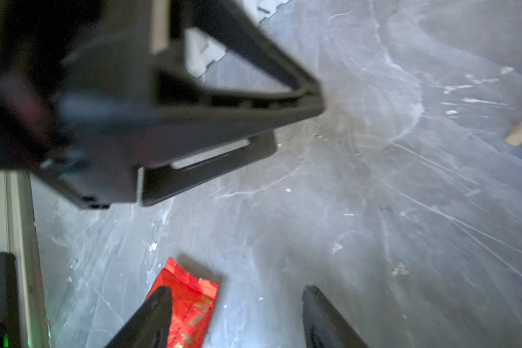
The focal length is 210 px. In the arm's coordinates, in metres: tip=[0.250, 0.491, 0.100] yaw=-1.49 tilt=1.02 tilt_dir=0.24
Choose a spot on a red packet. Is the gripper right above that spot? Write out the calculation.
Red packet: pixel (193, 293)
Where the gripper would land: (262, 303)
Error right in the picture ~ -0.056 m
Error up in the picture ~ 0.007 m
Picture right, in the arm's axes = (cos(yaw), sin(yaw)) = (cos(-1.49), sin(-1.49)) = (0.081, -0.997)
Picture up, in the arm's axes = (-sin(yaw), cos(yaw)) = (0.997, 0.081)
Move = error right * picture right + error up * picture up = -0.056 * (0.081, -0.997) + 0.007 * (0.997, 0.081) = (0.002, 0.056) m
Goal = tip + move = (0.250, 0.491) + (0.002, 0.056) = (0.252, 0.547) m
Length of the move = sqrt(0.002**2 + 0.056**2) = 0.056 m
Lined up (within 0.02 m)? 0.056 >= 0.02, so no
